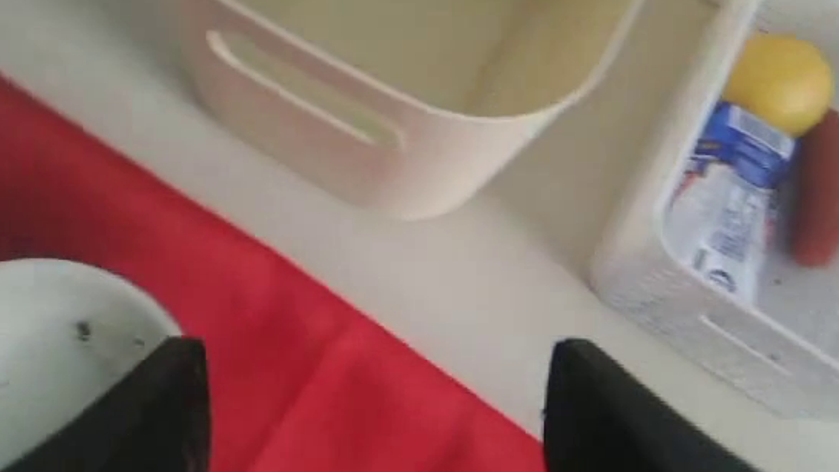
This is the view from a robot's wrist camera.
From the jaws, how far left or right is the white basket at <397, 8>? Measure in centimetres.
right 1.4 cm
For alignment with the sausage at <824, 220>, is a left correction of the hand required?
no
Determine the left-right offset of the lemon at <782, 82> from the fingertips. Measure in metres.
right 0.200 m
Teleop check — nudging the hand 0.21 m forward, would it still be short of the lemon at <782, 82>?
yes
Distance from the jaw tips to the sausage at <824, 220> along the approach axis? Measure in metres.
roughly 0.251 m
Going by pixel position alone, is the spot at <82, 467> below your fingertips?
yes
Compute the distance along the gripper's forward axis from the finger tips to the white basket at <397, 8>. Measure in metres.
roughly 0.324 m
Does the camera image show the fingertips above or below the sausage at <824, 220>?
below
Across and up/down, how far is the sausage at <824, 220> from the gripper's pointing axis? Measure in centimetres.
right 22.7 cm, down 7.9 cm
